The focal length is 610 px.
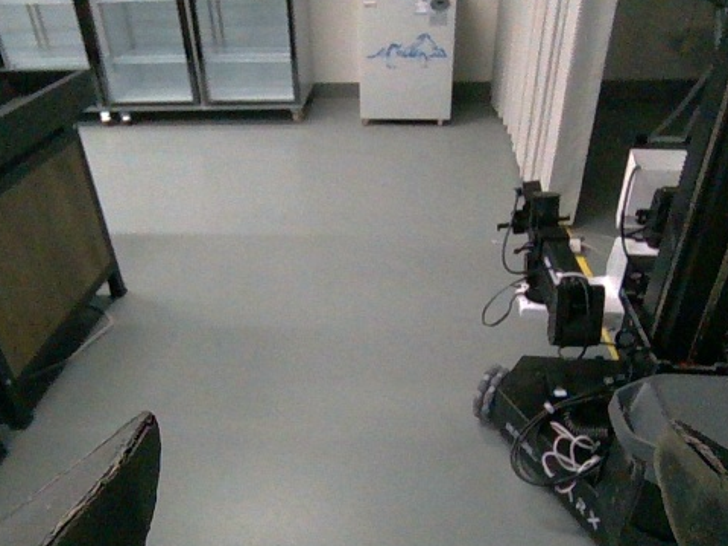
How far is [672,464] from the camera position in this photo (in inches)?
3.76

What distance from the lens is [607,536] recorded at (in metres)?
0.967

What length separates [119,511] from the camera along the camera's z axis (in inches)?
3.25

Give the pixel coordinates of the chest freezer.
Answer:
[409,44]

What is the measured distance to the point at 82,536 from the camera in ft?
0.244

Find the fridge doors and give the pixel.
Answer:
(136, 14)

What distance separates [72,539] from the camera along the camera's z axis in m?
0.072

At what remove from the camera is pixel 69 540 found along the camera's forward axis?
72 mm
